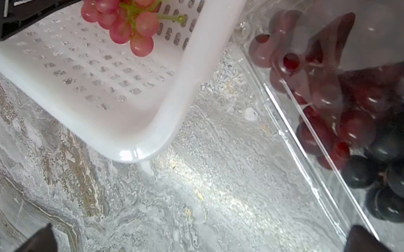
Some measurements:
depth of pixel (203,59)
Maybe 13.0cm.

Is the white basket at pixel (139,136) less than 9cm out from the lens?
no

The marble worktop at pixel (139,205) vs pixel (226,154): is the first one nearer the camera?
no

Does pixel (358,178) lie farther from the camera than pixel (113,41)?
no

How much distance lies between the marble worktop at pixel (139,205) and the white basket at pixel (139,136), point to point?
Looks like 16.4cm.

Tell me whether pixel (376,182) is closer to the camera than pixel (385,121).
no

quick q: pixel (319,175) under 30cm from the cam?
yes

